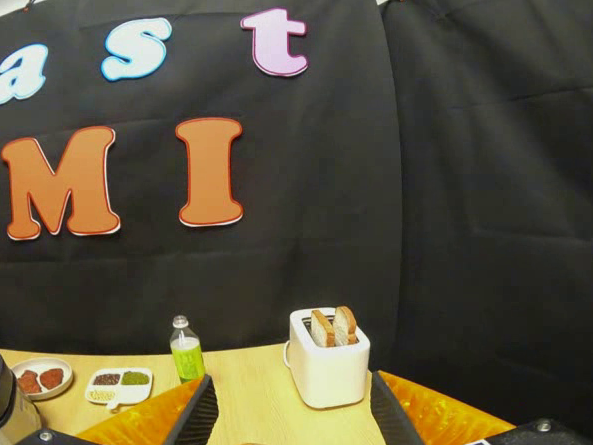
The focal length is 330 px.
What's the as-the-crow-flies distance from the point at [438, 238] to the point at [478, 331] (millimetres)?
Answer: 305 millimetres
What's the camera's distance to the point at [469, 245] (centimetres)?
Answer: 72.9 centimetres
